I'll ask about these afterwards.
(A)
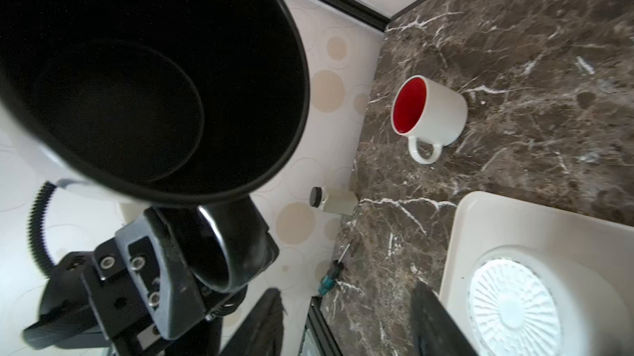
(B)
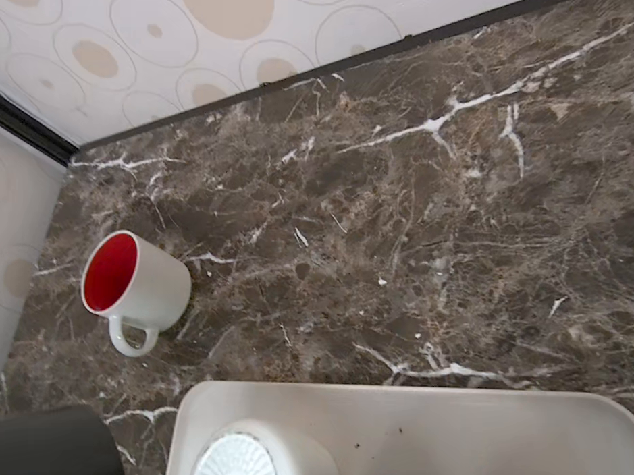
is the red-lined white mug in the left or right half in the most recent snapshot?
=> left
